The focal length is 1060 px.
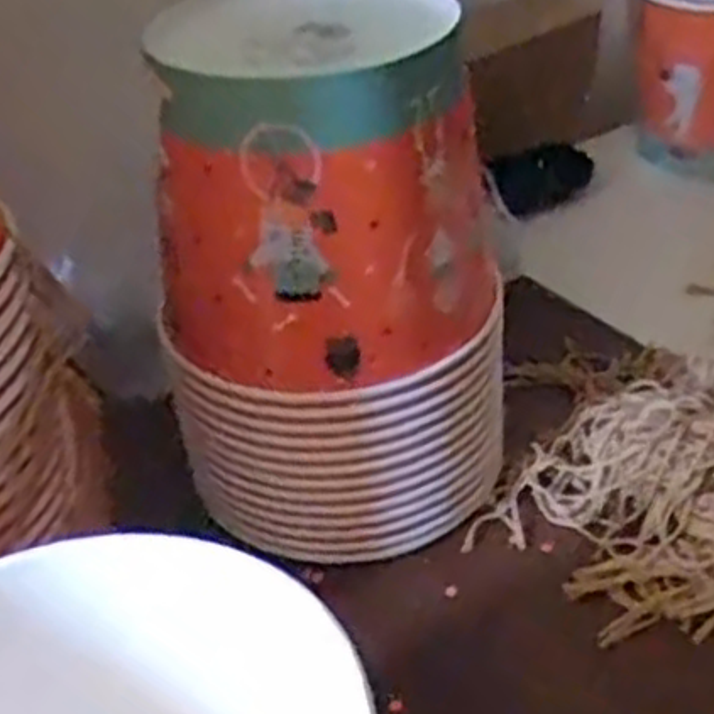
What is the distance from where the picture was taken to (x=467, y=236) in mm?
461

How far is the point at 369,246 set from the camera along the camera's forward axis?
42.9 cm

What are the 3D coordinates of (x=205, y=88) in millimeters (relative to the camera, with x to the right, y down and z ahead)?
(-56, -100, 402)

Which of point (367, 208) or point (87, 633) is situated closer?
point (87, 633)

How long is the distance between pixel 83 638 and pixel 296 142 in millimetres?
192

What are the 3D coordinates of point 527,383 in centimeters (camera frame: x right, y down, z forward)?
(10.0, 1.5, 62.0)

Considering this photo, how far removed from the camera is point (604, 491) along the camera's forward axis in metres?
0.51

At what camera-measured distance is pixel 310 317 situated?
437 mm

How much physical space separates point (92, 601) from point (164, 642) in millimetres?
27

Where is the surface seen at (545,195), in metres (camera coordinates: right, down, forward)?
(0.144, -0.124, 0.817)

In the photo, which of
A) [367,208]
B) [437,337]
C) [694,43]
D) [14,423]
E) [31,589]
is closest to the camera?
[31,589]

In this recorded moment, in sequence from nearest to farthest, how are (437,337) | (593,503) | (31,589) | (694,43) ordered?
(31,589), (437,337), (593,503), (694,43)

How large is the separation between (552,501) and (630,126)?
41.7 centimetres

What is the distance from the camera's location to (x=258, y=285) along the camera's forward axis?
440 millimetres

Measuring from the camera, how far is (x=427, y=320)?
46.1cm

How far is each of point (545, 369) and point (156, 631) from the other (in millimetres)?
330

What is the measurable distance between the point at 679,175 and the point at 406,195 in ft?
1.64

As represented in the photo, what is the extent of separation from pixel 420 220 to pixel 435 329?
2.08 inches

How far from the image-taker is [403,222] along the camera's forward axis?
431 mm

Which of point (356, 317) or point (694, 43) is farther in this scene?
point (694, 43)

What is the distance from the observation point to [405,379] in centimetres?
46.6

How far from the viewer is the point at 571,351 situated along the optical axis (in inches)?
24.92

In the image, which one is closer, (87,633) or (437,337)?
(87,633)
